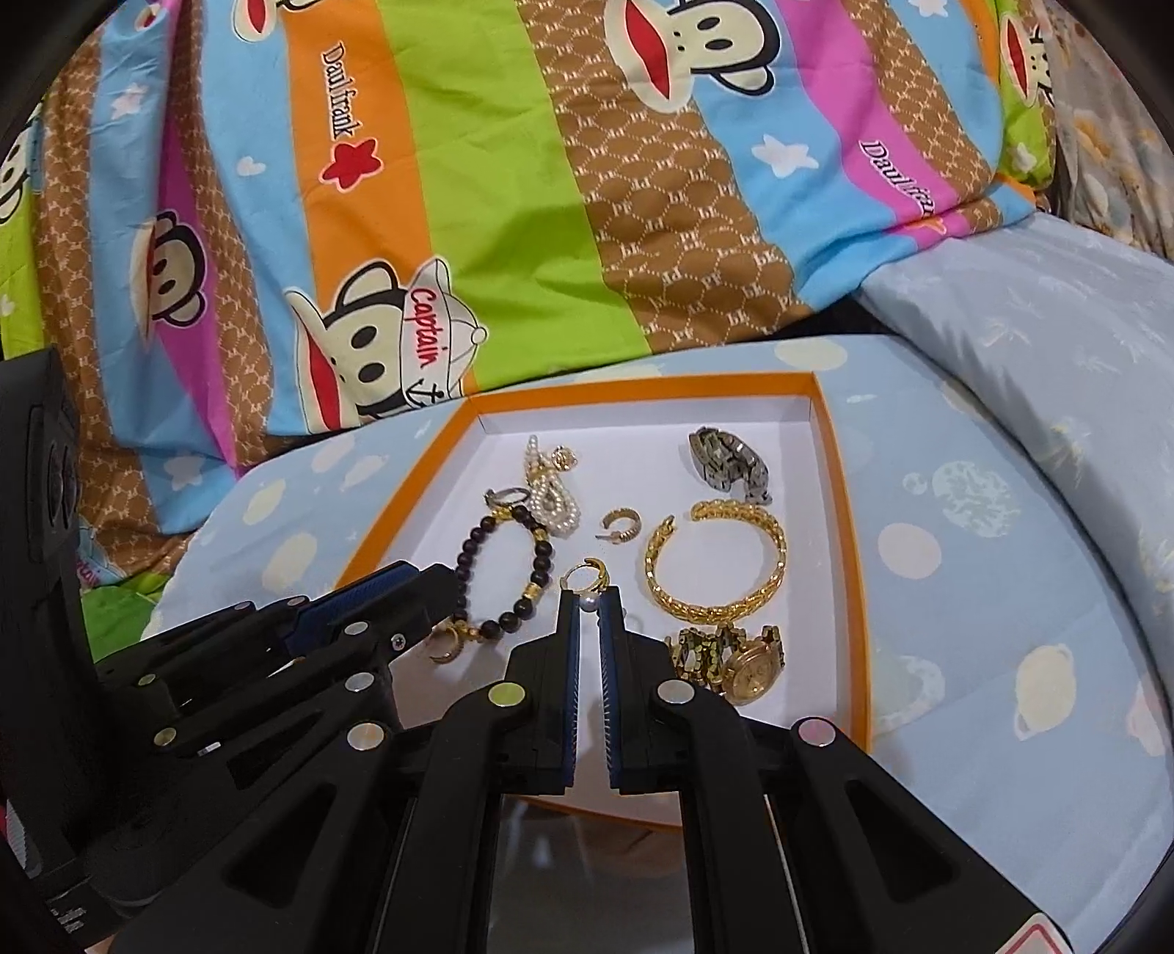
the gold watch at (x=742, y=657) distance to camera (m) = 0.130
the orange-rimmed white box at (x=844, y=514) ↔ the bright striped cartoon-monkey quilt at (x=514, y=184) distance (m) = 0.384
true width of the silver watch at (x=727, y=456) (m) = 0.026
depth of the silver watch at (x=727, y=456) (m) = 0.206
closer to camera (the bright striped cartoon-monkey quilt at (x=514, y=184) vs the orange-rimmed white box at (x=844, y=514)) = orange-rimmed white box
